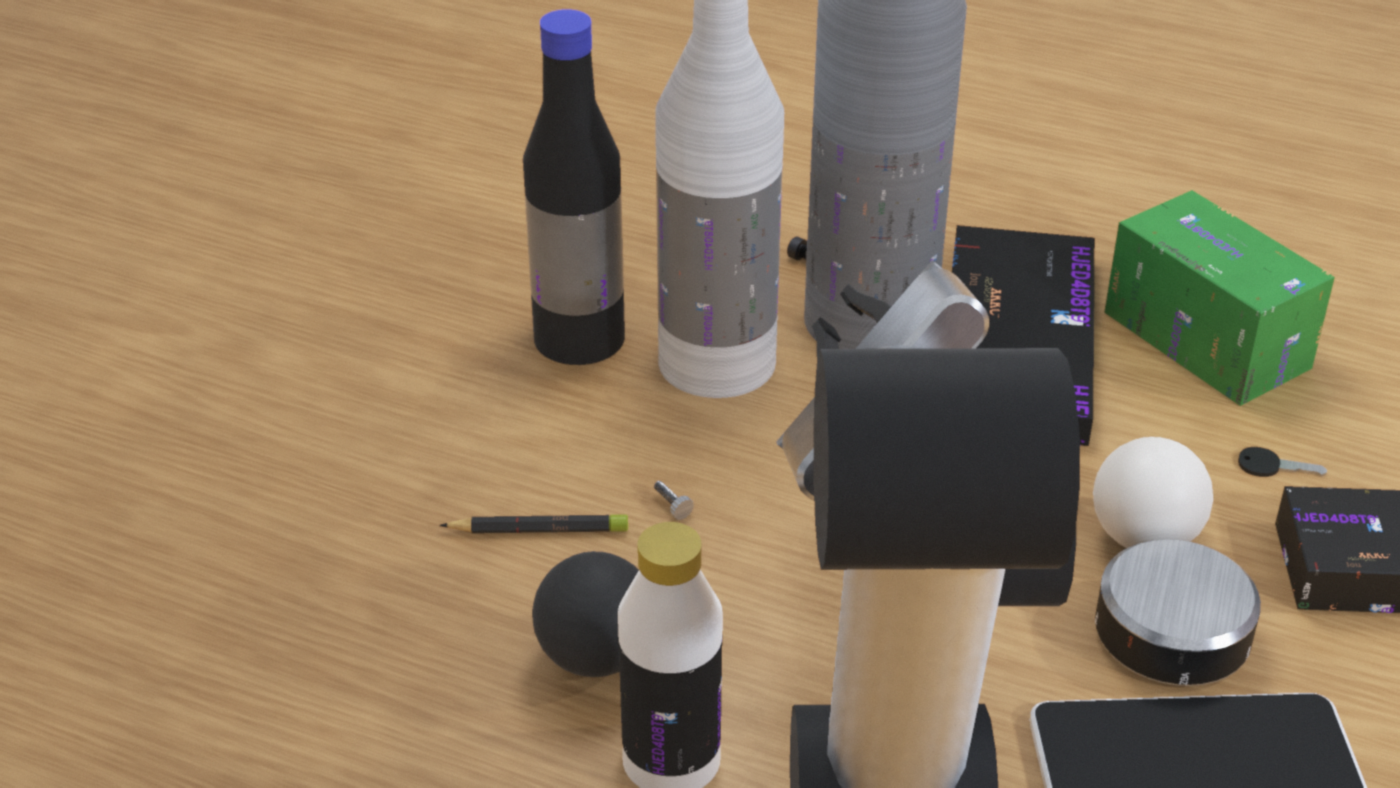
Prompt: Tell which is farther away: the bottle seen at (670, 664) or the key seen at (1272, 463).
Response: the key

Prompt: Tell which is farther away: the box seen at (1217, 296) or the surface at (99, 682).
Response: the box seen at (1217, 296)

Prompt: Tell which is farther away: the surface at (892, 543) or the surface at (558, 228).
Response: the surface at (558, 228)

Prompt: Tell which is farther away: the surface at (1245, 268) or the surface at (626, 102).
Response: the surface at (626, 102)

Prompt: Tell which is farther away: the surface at (306, 634) or the surface at (1327, 154).
Response: the surface at (1327, 154)

